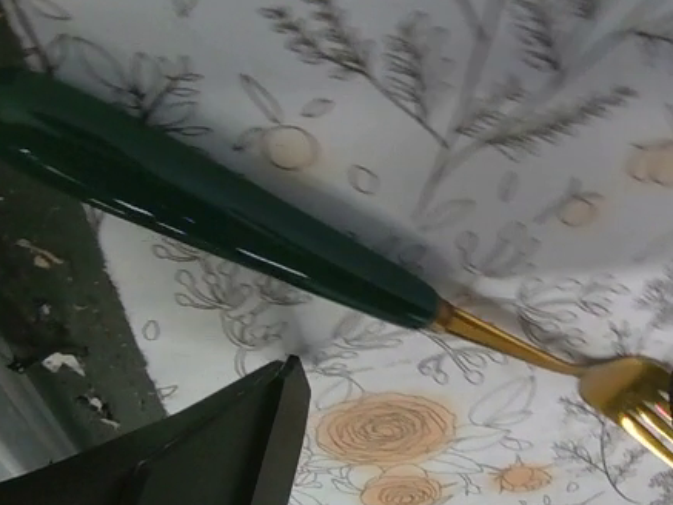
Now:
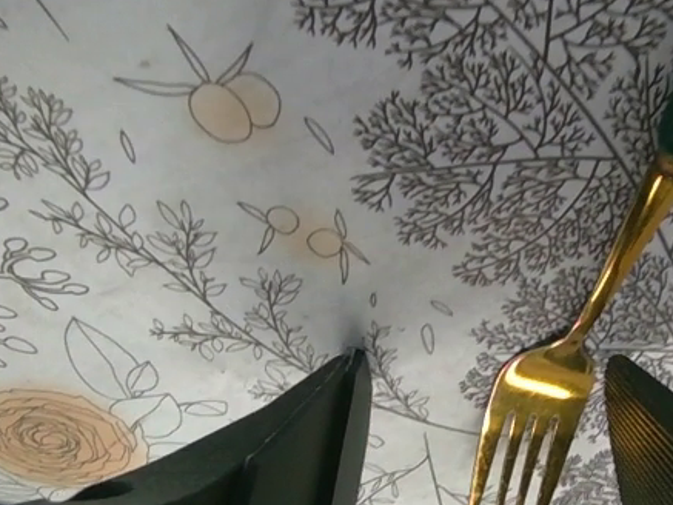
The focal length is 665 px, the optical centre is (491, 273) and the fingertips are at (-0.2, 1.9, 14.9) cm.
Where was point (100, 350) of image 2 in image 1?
[515, 397]
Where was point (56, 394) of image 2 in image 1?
[441, 409]
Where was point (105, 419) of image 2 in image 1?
[444, 431]
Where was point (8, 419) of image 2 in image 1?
[380, 411]
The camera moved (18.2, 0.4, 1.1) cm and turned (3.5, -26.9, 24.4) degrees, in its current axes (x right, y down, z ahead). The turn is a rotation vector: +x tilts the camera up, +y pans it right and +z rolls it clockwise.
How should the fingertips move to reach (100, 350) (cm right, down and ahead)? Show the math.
Same point in image 1: (515, 397)
Lens distortion: small
Corrected for the turn = (515, 397) rotated by (-3.5, 26.9, -24.4) degrees = (924, 363)
Shift in x = 924 - 100 = 824 px
Pixels from centre = 924 - 491 = 433 px
Depth = (focal length * move right - pixels from centre * move ahead) / shift = (665 * 18.2 - 433 * 1.1) / 824 = (12103 - 476.3) / 824 = 11626.7 / 824 = 14.1 cm
Right of the camera = (x - centre x) * depth / focal length = (100 - 491) * 14.1 / 665 = -8.3 cm
Down from the camera = (y - centre y) * depth / focal length = (350 - 273) * 14.1 / 665 = 1.6 cm
Offset = (right, down, depth) - fingertips = (-8.3, 1.6, 14.1) - (-0.2, 1.9, 14.9) = (-8.1, -0.3, -0.8) cm
Is that point where the fingertips would close? no
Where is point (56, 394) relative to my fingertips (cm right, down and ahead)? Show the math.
Same point in image 1: (441, 409)
Lens distortion: small
Corrected for the turn = (441, 409) rotated by (-3.5, 26.9, -24.4) degrees = (840, 405)
Shift in x = 840 - 56 = 784 px
Pixels from centre = 840 - 491 = 349 px
Depth = (focal length * move right - pixels from centre * move ahead) / shift = (665 * 18.2 - 349 * 1.1) / 784 = (12103 - 383.9) / 784 = 11719.1 / 784 = 14.9 cm
Right of the camera: about -9.9 cm
Down from the camera: about 2.8 cm
Offset = (right, down, depth) - fingertips = (-9.9, 2.8, 14.9) - (-0.2, 1.9, 14.9) = (-9.7, 0.9, 0.0) cm
Is that point where the fingertips would close? no
